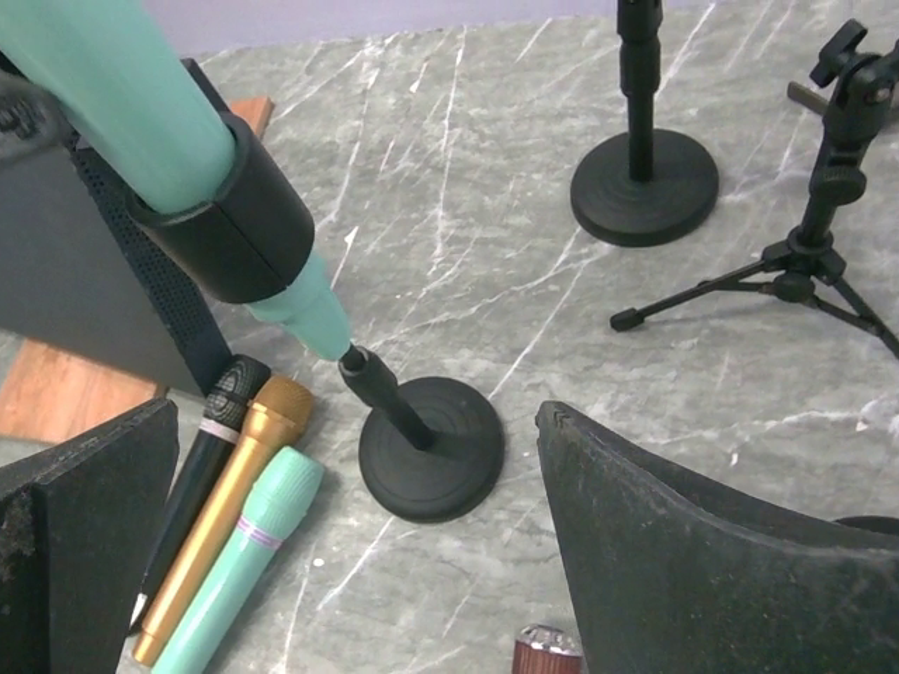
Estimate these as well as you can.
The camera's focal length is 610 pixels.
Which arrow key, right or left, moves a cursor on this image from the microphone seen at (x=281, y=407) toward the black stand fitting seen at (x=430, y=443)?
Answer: right
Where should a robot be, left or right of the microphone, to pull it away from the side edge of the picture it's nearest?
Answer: right
